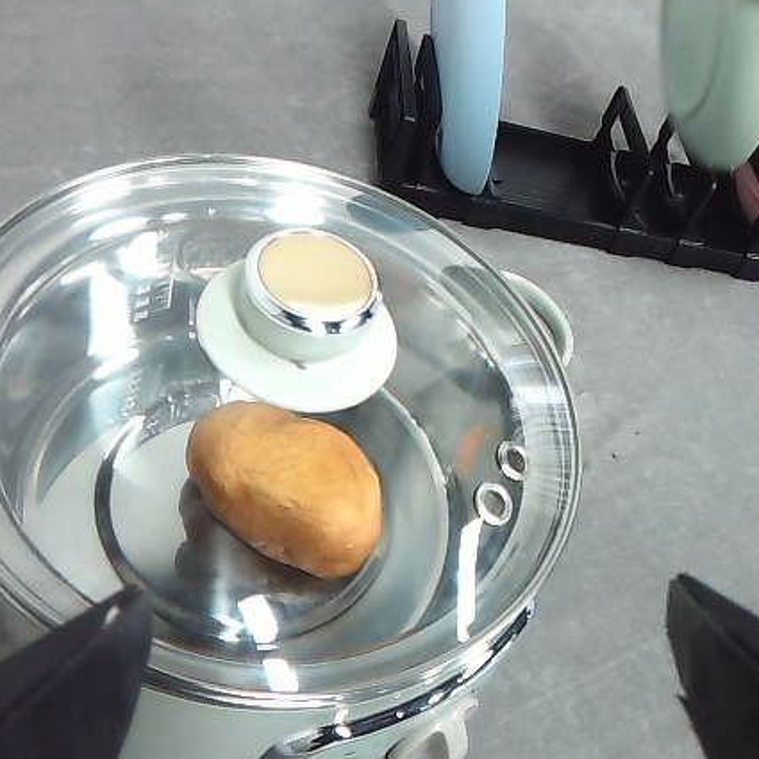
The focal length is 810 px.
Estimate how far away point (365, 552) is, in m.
0.35
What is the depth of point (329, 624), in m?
0.37
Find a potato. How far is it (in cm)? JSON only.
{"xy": [288, 483], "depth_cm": 32.9}
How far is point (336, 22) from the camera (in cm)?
74.2
